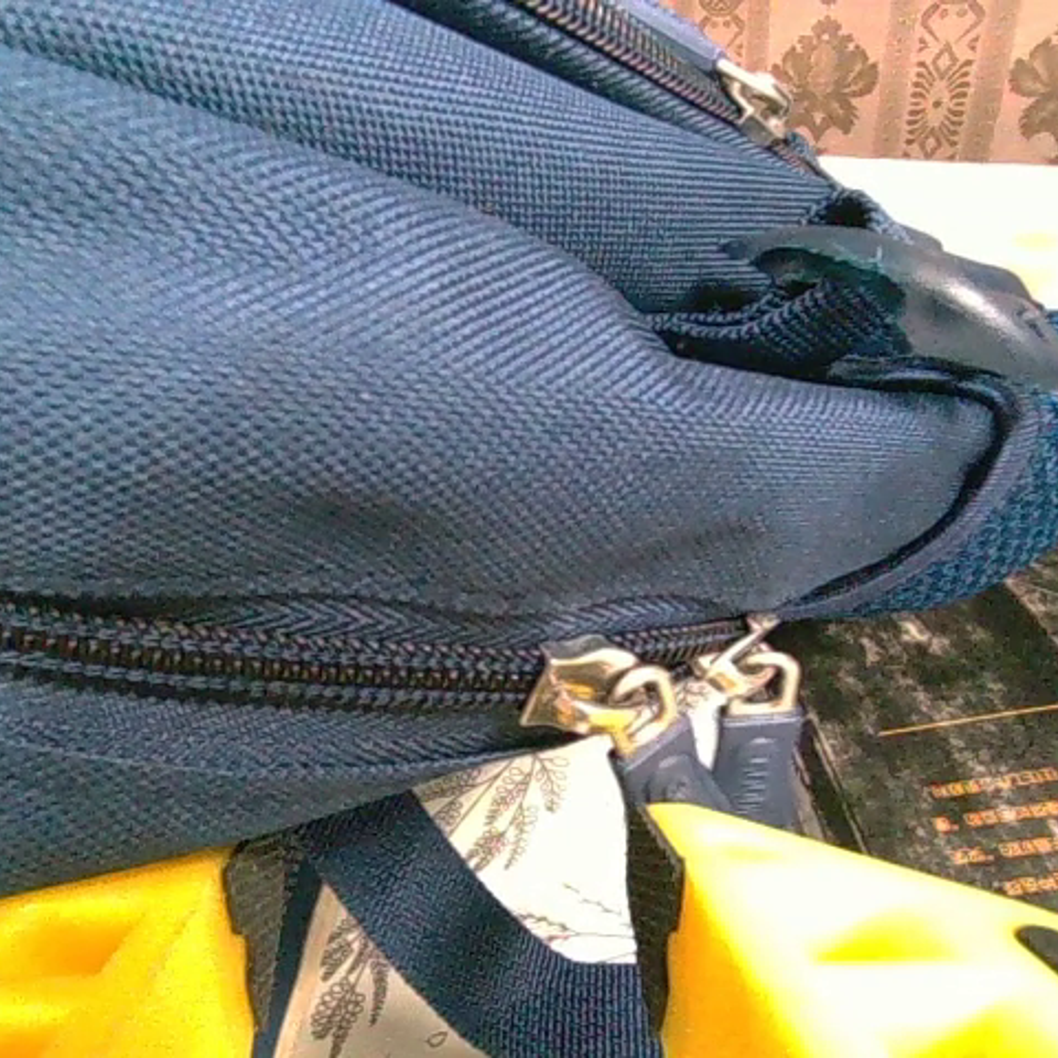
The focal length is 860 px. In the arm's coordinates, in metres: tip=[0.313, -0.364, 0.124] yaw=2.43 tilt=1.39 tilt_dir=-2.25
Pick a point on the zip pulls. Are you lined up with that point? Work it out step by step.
Zip pulls: at (664, 706)
Where the gripper would land, going straight down: (453, 844)
Offset right in the picture: about 0.024 m
Offset up in the picture: about 0.004 m
Picture right, in the arm's axes = (cos(yaw), sin(yaw)) = (cos(2.43), sin(2.43)) = (-0.757, 0.653)
Picture up, in the arm's axes = (-sin(yaw), cos(yaw)) = (-0.653, -0.757)
Move = offset right * picture right + offset up * picture up = 0.024 * (-0.757, 0.653) + 0.004 * (-0.653, -0.757) = (-0.021, 0.013) m
New position = tip + move = (0.313, -0.364) + (-0.021, 0.013) = (0.292, -0.351) m
Distance to move = sqrt((-0.021)^2 + 0.013^2) = 0.025 m
Lined up (within 0.02 m)? 0.025 >= 0.02, so no
